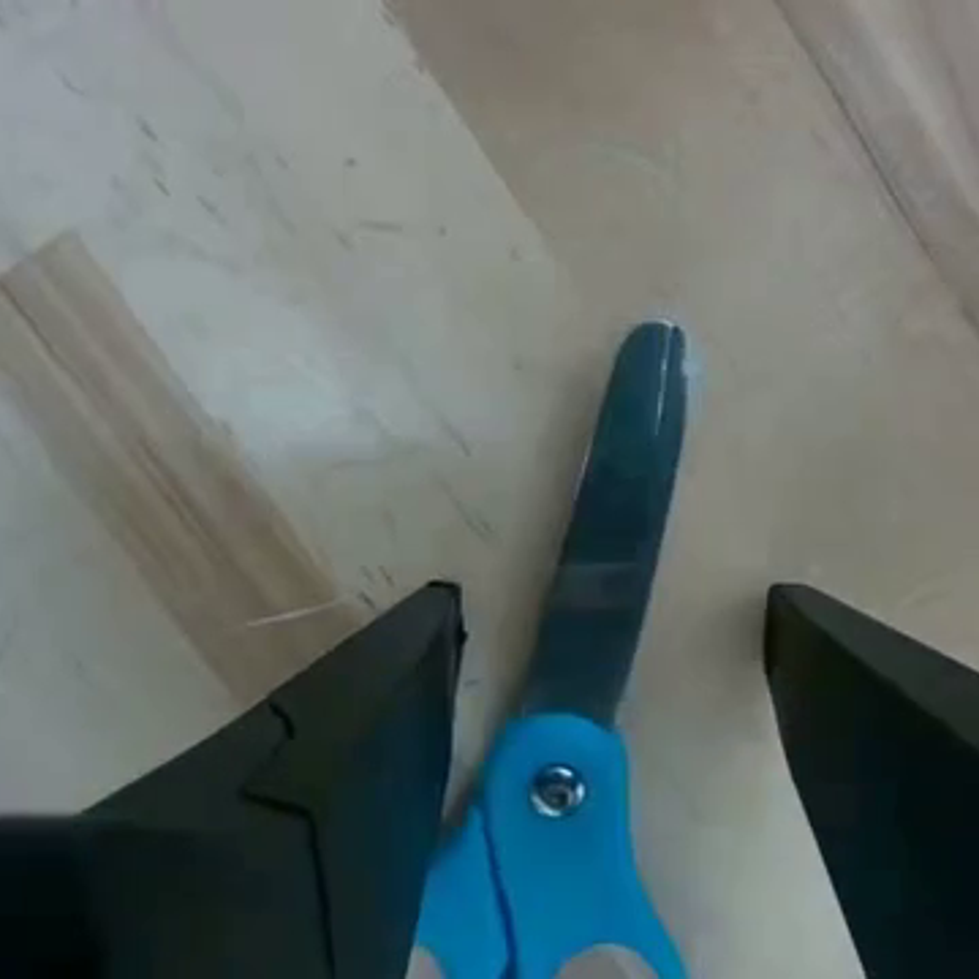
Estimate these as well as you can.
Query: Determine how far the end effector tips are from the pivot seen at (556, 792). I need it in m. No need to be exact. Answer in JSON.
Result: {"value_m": 0.02}
